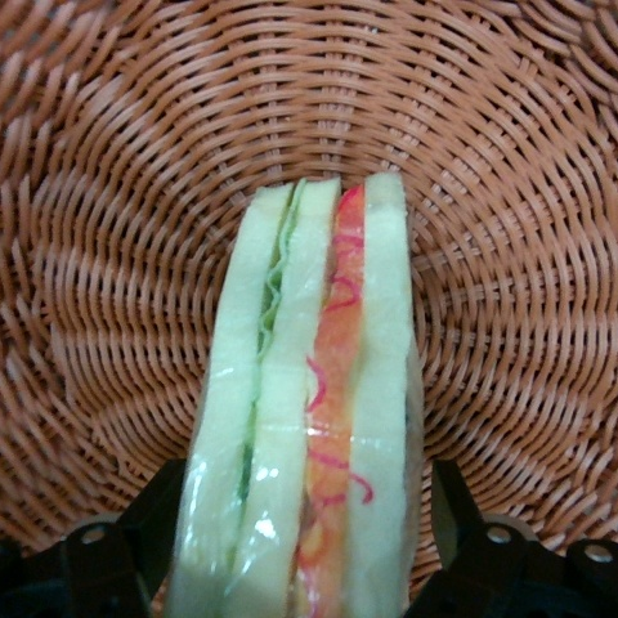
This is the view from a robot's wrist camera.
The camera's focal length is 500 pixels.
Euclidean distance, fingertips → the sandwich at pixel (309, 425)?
2.3 in

